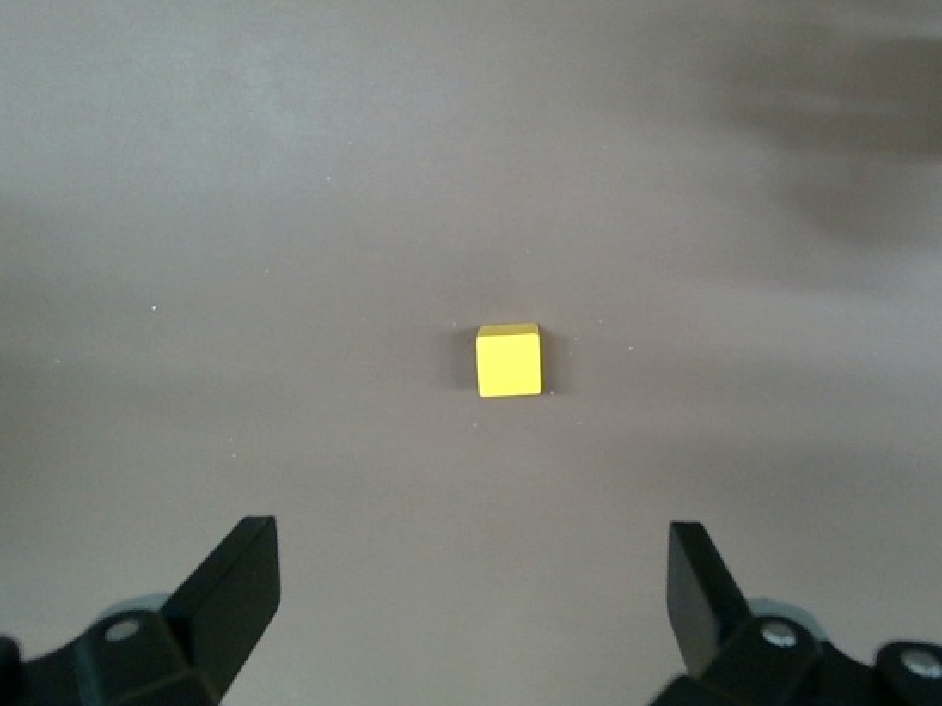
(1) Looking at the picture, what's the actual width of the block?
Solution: 2.0 inches.
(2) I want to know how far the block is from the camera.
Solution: 20.6 inches.
